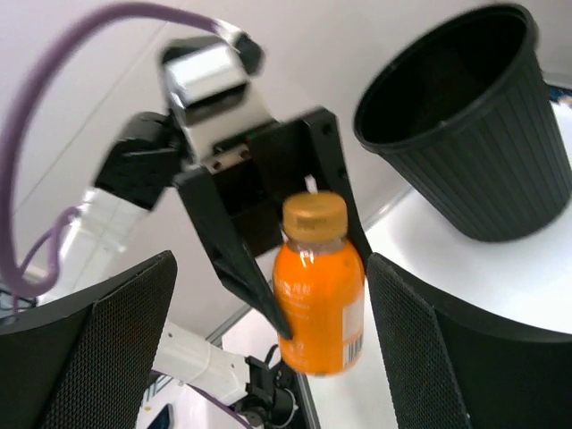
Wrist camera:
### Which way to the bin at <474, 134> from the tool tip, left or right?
Right

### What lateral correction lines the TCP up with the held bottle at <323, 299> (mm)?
29 mm to the right

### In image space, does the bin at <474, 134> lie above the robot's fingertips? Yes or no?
Yes

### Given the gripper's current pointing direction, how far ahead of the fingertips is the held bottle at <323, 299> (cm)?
Approx. 1.4 cm

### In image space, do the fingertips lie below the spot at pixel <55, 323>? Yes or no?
No

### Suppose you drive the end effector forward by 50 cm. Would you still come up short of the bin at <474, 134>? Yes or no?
No

